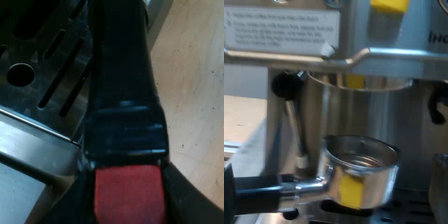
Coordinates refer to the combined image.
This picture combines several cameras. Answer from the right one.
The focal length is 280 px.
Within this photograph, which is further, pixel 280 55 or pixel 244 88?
pixel 244 88

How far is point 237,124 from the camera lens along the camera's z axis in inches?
22.49

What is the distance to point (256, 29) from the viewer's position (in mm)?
173

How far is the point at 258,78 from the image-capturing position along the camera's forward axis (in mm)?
730

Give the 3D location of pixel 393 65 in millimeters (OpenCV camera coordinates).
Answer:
(34, -28, 173)

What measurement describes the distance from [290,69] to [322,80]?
0.110 feet

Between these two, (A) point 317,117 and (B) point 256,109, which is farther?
(B) point 256,109

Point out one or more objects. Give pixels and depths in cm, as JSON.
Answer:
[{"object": "espresso machine", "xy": [393, 41], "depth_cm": 16.8}, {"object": "steam wand", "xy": [294, 125], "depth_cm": 31.5}, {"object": "metal holder", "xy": [360, 179], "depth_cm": 19.8}]

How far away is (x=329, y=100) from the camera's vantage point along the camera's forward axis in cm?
30.7

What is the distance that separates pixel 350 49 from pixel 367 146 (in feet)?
0.345

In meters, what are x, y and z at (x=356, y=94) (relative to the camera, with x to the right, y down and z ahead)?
(0.022, -0.018, 0.300)

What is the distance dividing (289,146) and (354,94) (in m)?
0.102

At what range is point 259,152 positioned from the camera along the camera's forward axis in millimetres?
398

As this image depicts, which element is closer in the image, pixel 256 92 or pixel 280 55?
pixel 280 55

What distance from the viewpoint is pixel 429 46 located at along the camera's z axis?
0.548ft

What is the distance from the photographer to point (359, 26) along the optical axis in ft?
0.546

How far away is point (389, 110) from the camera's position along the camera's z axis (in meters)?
0.304

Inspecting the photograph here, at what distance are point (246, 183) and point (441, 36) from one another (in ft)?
0.517
